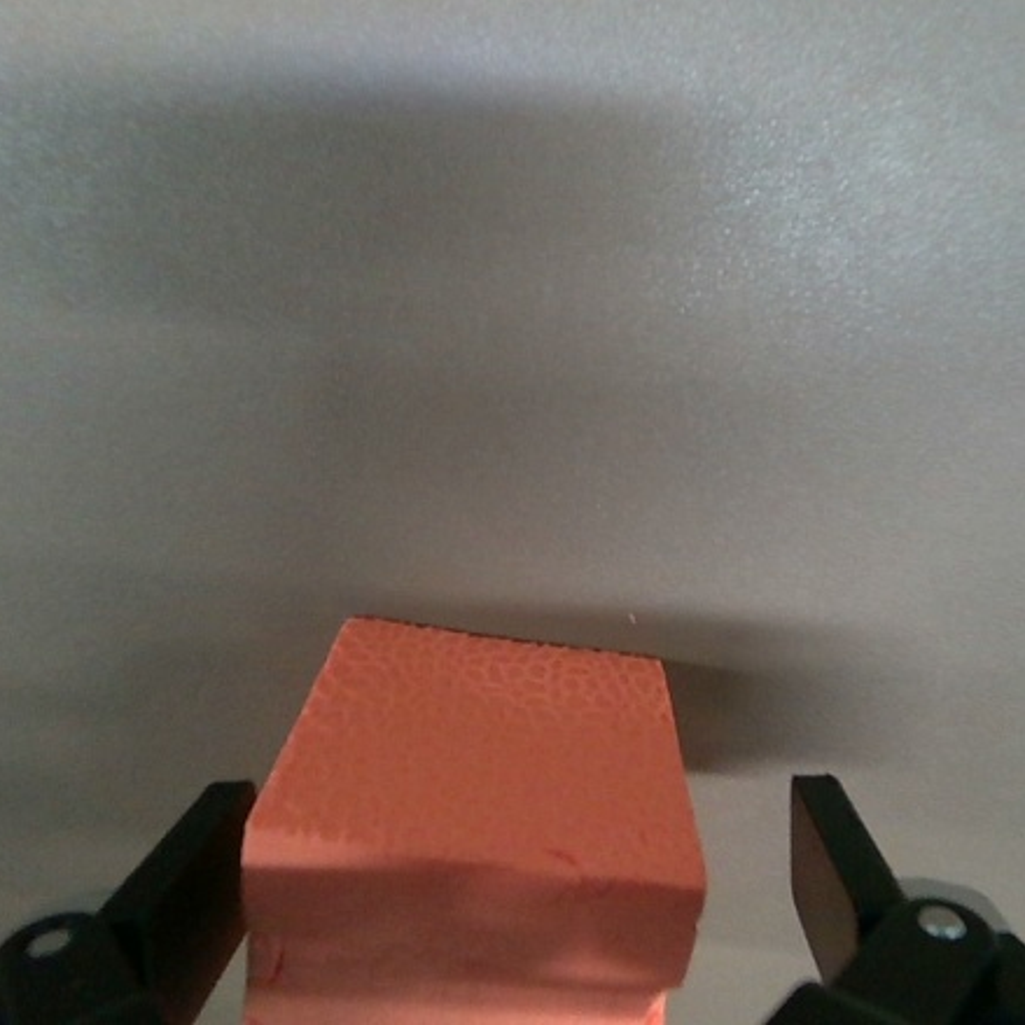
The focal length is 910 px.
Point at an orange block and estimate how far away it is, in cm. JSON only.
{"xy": [475, 848], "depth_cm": 11.9}
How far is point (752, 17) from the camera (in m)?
0.136
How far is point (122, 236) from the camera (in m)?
0.144
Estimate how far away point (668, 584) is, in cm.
16.3
